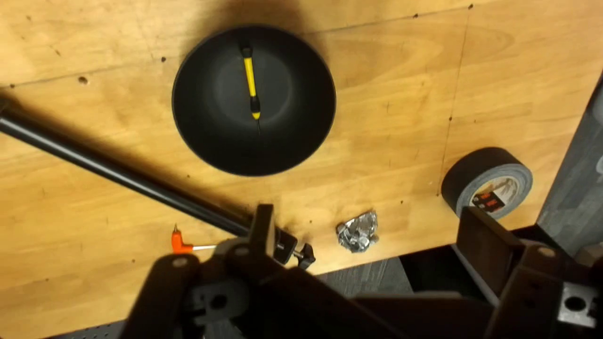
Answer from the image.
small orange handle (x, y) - <178, 242>
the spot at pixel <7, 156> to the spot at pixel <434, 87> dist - 538 millimetres
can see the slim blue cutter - No
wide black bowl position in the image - <207, 98>
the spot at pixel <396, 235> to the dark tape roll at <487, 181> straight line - 187 millimetres
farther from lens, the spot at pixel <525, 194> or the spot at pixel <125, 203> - The spot at pixel <525, 194>
